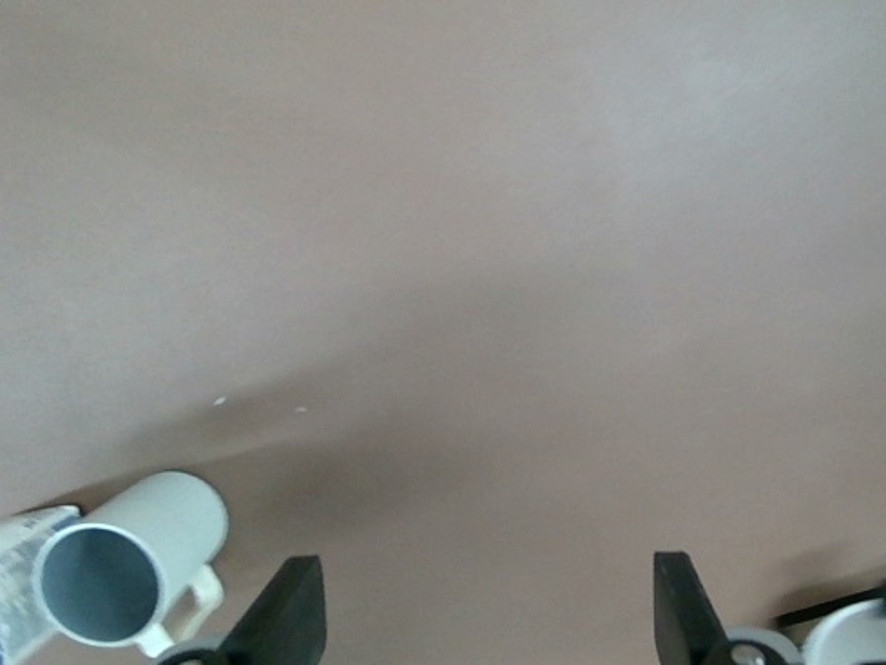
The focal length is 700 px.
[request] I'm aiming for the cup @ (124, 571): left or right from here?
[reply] From what I can see, left.
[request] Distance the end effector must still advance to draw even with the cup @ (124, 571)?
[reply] 295 millimeters.
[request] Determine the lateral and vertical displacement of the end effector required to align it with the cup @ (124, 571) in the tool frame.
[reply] You'd move 265 millimeters left and 145 millimeters down.
